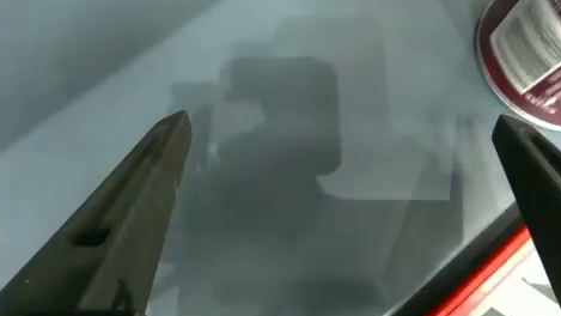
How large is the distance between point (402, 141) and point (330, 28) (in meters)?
0.057

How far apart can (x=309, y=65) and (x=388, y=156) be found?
0.162 ft

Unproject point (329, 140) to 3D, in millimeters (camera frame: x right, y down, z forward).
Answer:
(19, -7, 150)

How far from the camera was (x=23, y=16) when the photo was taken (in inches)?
7.14

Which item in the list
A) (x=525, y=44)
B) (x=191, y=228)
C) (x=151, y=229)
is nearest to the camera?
(x=151, y=229)

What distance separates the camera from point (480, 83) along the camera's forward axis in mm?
149

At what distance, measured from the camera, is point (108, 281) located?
80 mm

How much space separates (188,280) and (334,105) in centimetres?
8.4

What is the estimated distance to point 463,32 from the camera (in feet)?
0.509

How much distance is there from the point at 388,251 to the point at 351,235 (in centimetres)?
1.4

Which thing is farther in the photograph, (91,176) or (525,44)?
(91,176)

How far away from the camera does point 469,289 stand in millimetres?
131

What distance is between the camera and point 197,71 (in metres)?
0.165

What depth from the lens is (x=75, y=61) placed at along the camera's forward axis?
17.3 centimetres

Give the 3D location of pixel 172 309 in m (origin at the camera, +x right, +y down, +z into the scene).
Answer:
(-0.037, 0.052, 0.141)

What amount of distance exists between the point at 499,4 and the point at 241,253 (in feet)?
0.428

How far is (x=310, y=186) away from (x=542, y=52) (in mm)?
90

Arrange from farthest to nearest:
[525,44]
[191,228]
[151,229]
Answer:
[191,228] → [525,44] → [151,229]

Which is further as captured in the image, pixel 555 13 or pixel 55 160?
pixel 55 160

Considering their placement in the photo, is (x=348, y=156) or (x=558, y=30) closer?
(x=558, y=30)

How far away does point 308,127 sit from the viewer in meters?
0.153

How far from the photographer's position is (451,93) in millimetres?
149

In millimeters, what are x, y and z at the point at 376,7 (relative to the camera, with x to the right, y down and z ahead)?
(41, -64, 163)
